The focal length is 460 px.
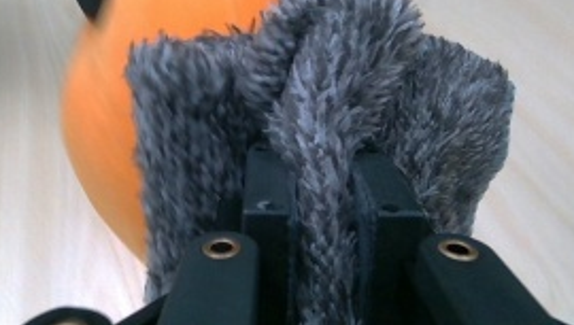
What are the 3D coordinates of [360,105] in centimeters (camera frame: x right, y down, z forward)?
(1.4, -1.1, 8.6)

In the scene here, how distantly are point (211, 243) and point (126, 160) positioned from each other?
0.197 feet

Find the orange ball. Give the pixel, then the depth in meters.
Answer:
(166, 3), 0.116 meters

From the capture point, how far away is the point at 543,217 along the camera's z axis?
236mm

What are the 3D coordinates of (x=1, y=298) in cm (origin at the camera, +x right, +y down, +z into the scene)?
(-12.6, 6.0, 19.9)

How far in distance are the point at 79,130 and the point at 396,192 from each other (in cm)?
9.9

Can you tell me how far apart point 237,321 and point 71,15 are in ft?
1.225

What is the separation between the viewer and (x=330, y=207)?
3.16 inches

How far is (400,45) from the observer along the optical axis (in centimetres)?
8.8

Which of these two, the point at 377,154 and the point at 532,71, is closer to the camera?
the point at 377,154

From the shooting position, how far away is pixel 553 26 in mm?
357

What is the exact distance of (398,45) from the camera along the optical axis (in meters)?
0.088

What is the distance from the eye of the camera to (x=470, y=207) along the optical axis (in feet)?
0.337

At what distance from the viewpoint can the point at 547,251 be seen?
223 millimetres

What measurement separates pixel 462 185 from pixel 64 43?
0.323 metres

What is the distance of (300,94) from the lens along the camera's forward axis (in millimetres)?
83

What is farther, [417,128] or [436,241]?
[417,128]

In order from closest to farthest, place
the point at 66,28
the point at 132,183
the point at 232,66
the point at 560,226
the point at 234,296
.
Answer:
the point at 234,296 < the point at 232,66 < the point at 132,183 < the point at 560,226 < the point at 66,28
